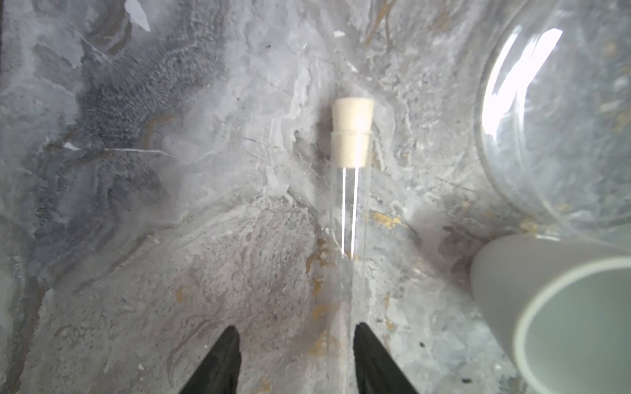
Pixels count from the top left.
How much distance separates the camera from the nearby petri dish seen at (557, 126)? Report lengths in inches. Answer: Roughly 3.8 in.
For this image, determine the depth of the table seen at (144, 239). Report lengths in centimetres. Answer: Roughly 10.9 cm.
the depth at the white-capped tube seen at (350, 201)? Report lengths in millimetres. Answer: Roughly 103 mm.
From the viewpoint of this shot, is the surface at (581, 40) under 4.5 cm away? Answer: No.
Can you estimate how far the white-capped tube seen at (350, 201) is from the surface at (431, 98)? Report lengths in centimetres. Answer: Roughly 4.7 cm.
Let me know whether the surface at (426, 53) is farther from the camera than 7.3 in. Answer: No.
